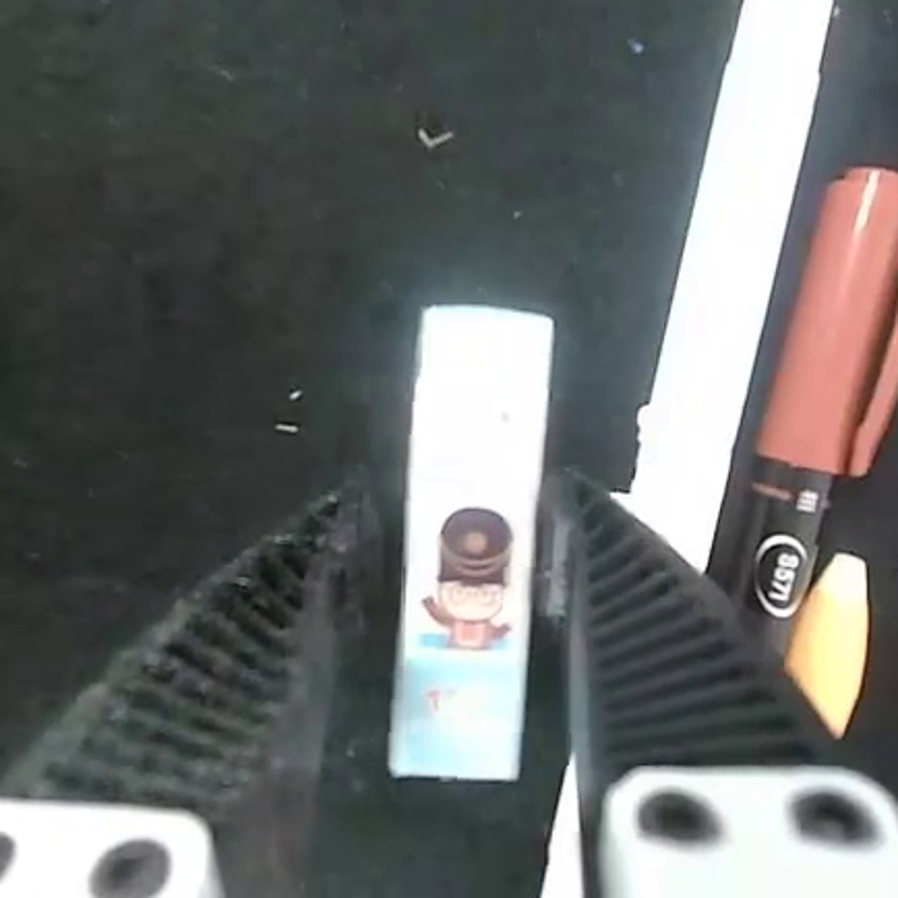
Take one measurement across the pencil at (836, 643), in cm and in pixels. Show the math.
True size ≈ 1.1 cm
Endpoints: (795, 635), (866, 649)
Size in pixels = √((866 - 795)² + (649 - 635)²) = 72 px
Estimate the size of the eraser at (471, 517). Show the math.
True size ≈ 6.0 cm
Endpoints: (452, 776), (487, 308)
Size in pixels = √((487 - 452)² + (776 - 308)²) = 469 px
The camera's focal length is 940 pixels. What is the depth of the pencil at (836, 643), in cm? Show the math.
Depth = focal length · true size / size in pixels = 940 · 1.1 / 72 = 14.4 cm
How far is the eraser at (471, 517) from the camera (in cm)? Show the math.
Depth = focal length · true size / size in pixels = 940 · 6.0 / 469 = 12.0 cm
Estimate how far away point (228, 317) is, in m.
0.129
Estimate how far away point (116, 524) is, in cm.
13.2
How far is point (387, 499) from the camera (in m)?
0.133
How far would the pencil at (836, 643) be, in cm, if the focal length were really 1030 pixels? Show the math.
Depth = focal length · true size / size in pixels = 1030 · 1.1 / 72 = 15.7 cm
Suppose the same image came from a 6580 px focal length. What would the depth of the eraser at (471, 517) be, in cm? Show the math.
Depth = focal length · true size / size in pixels = 6580 · 6.0 / 469 = 84.2 cm
